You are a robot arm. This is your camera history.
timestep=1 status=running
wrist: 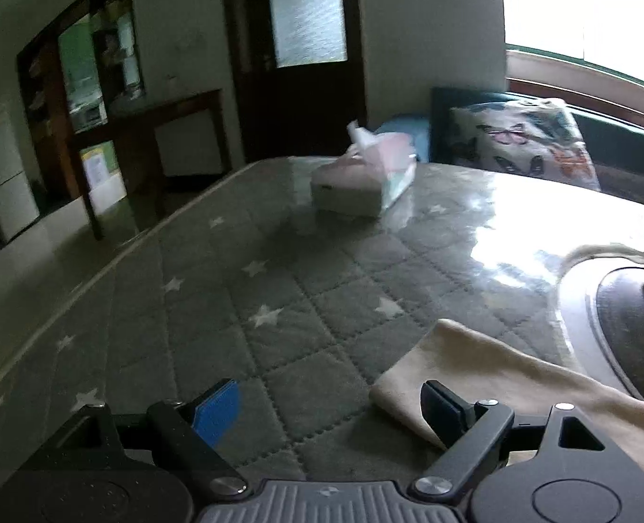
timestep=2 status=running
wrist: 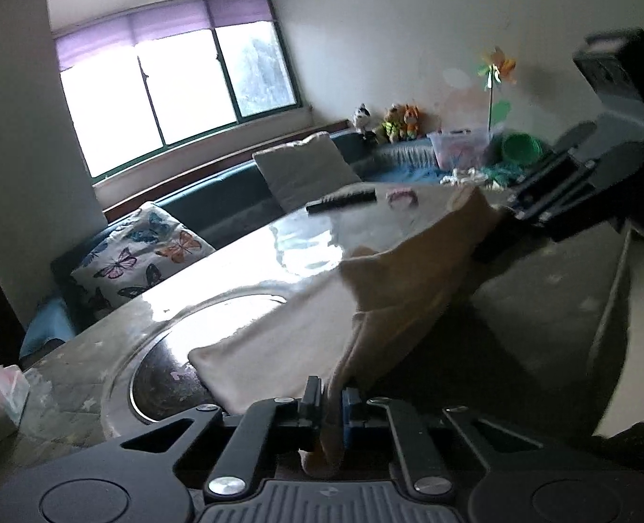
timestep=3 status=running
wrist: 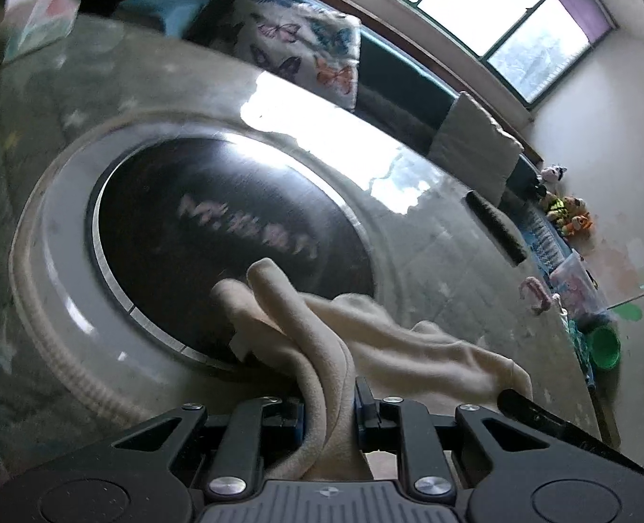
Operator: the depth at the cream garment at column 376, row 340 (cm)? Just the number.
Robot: 21.0
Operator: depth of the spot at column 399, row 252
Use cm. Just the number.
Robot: 35.1
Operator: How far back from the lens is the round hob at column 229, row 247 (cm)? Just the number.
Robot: 24.1
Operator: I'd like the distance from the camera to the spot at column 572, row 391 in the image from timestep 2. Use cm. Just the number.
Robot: 19.5
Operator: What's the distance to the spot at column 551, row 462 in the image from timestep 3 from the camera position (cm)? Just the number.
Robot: 5.5
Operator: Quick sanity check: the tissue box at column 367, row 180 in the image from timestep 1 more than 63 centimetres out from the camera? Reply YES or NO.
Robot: NO.
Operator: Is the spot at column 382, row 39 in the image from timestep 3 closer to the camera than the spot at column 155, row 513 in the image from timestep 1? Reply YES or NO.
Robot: NO.
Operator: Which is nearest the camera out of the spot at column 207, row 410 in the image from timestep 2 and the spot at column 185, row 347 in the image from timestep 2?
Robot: spot at column 207, row 410 in the image from timestep 2
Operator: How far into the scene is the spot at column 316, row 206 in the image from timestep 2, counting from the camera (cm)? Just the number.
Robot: 80.9
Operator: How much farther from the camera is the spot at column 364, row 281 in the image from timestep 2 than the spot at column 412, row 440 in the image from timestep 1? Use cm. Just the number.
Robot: 3.4
